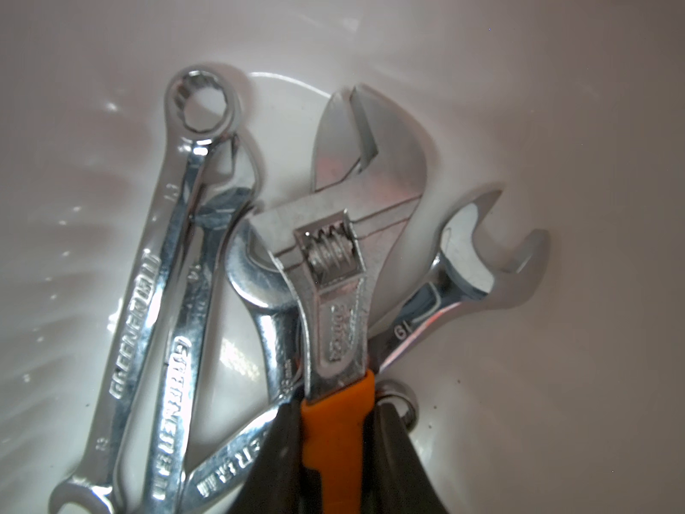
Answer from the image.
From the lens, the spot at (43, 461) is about 10.7 cm away.
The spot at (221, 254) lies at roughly 10.1 cm from the camera.
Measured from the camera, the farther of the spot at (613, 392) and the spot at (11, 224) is the spot at (613, 392).
